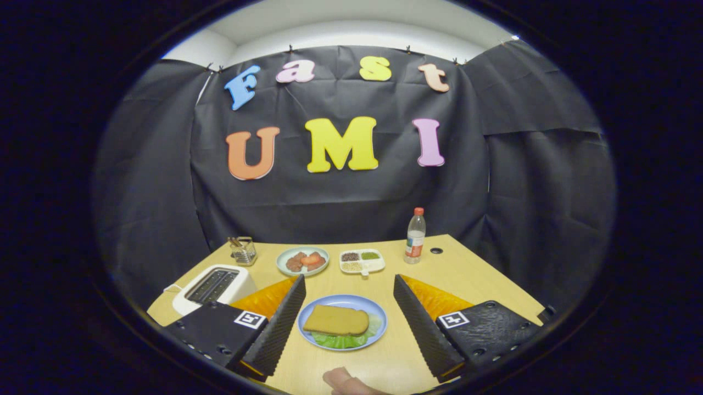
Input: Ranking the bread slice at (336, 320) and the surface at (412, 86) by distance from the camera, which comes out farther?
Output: The surface at (412, 86).
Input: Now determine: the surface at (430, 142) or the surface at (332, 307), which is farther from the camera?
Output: The surface at (430, 142).
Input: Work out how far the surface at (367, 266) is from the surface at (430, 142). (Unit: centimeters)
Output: 75.3 cm.
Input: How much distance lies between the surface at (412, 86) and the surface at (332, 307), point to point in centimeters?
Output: 117.4 cm.
